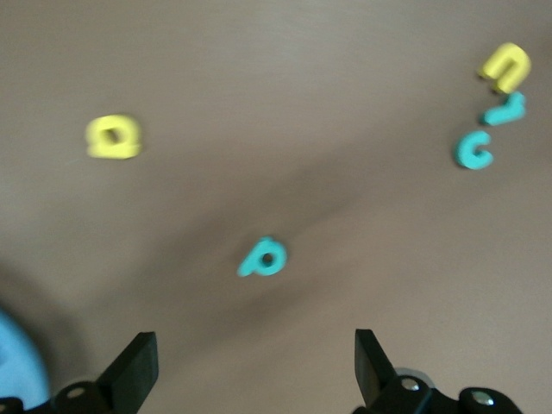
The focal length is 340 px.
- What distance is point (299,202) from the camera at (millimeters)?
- The depth is 233 mm.
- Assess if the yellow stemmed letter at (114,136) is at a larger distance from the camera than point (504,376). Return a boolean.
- False
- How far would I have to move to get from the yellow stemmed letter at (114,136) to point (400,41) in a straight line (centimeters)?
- Close to 18.8 cm.
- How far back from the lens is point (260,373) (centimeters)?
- The camera is 27.7 cm from point (260,373).
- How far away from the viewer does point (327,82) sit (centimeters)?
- Somewhere near 21.0 cm.
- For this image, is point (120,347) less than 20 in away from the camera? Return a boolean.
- True
